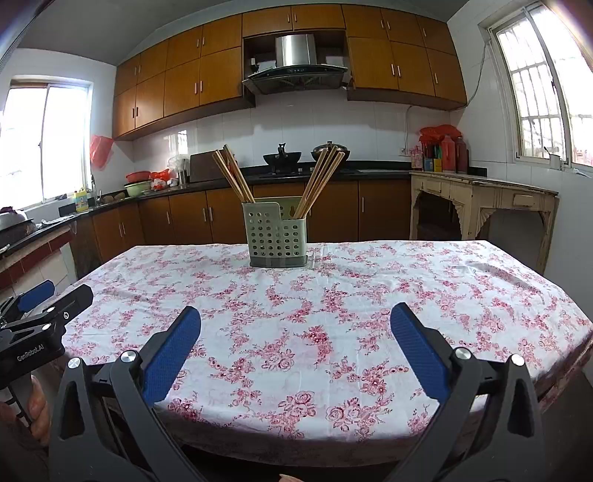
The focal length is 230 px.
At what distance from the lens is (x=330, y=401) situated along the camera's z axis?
18.4 cm

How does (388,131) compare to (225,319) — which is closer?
(225,319)

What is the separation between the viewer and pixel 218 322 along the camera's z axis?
31.6cm

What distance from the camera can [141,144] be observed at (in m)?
2.11

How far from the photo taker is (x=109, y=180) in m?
1.82

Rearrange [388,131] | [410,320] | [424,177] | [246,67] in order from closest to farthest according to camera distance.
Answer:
[410,320] < [424,177] < [246,67] < [388,131]

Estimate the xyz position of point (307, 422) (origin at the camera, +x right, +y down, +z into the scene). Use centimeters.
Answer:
(1.0, 16.7, 16.2)

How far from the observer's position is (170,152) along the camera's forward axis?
6.941 feet

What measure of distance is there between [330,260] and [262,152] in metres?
1.81

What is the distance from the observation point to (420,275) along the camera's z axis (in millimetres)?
413

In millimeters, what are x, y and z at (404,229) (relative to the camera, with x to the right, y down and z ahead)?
(825, -87, 1605)

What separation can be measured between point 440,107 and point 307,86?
132.5 centimetres

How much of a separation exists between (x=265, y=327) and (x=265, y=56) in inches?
95.30

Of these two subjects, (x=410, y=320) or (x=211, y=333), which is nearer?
(x=410, y=320)

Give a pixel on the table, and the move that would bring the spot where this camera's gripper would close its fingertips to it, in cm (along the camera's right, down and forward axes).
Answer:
[482, 297], offset (33.4, 6.4, 17.2)

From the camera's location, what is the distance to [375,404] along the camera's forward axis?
6.78 inches

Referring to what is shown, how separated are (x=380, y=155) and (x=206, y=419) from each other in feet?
7.31

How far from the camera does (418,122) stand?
180.4 cm
